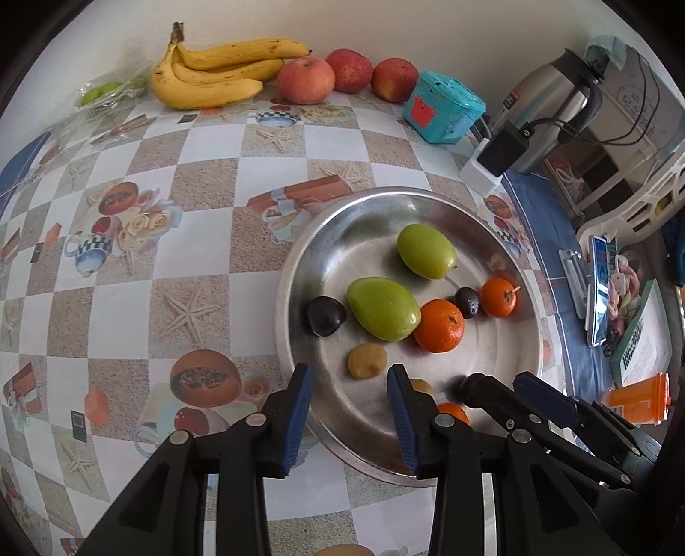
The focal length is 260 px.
1. How wide should I open the fingers to get around the brown fruit at [367, 362]? (in centimetres) Number only.
2.8
2. Which is at a greater distance from the camera, the stand at [571, 279] or the brown fruit at [367, 362]?
stand
3. Need the closer of the round metal tray at [368, 240] and the teal box at [443, 113] to the camera.
round metal tray
4. I want to know how far the charger block at [501, 152] is from the camera. (in centimetres) Number only.
23.5
